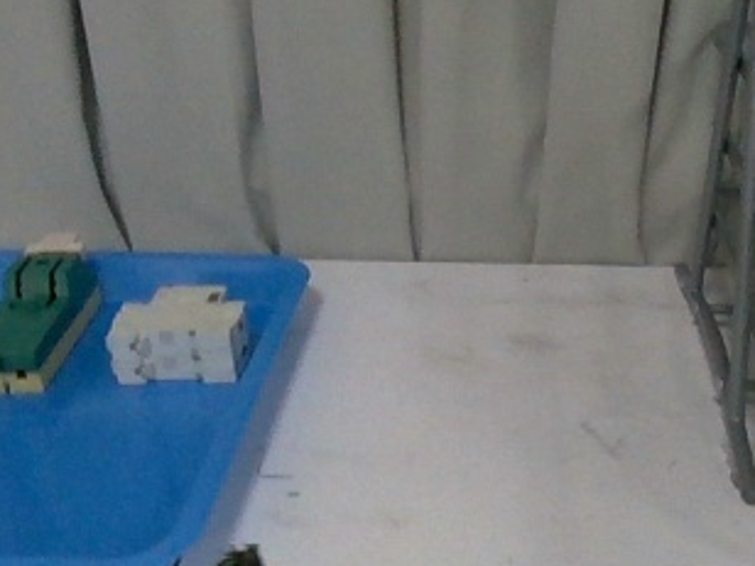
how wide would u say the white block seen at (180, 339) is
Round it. 0.08 metres.
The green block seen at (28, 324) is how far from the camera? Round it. 0.60 metres.
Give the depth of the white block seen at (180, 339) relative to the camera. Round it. 0.58 metres.
